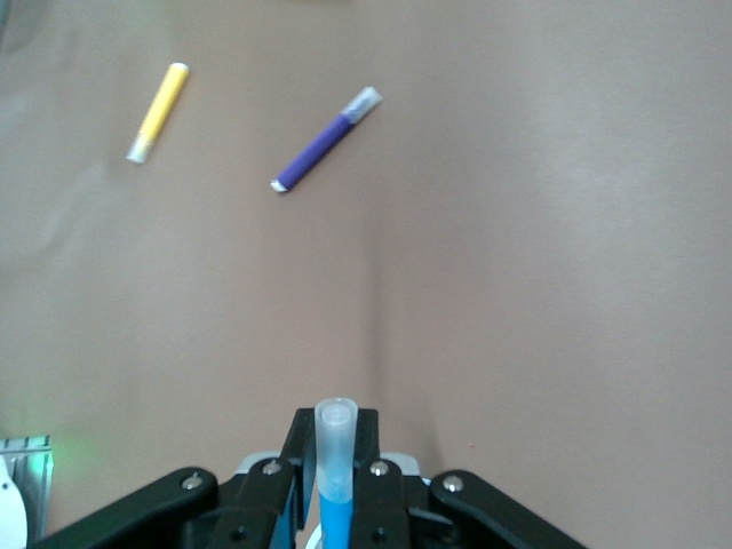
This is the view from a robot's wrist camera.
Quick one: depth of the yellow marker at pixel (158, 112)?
Close to 54.1 centimetres.
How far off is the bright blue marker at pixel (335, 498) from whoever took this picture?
About 15.3 centimetres from the camera.
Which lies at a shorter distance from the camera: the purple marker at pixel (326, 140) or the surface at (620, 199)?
The surface at (620, 199) is closer.
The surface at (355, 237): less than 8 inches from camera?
no
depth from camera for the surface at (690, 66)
It's 31.2 centimetres away.
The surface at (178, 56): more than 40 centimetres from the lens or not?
yes
